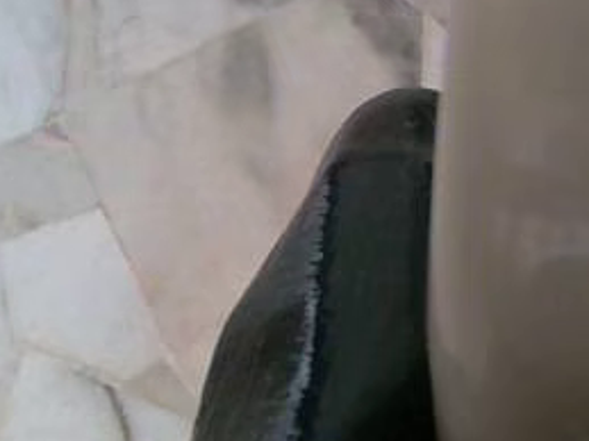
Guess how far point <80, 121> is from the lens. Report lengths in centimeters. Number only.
100.7
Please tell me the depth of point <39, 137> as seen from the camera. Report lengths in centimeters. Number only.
100.0
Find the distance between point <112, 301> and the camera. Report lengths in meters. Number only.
0.894
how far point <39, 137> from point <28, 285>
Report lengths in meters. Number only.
0.172
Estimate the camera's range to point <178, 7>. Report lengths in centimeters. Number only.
108.8
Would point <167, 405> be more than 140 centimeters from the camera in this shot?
no
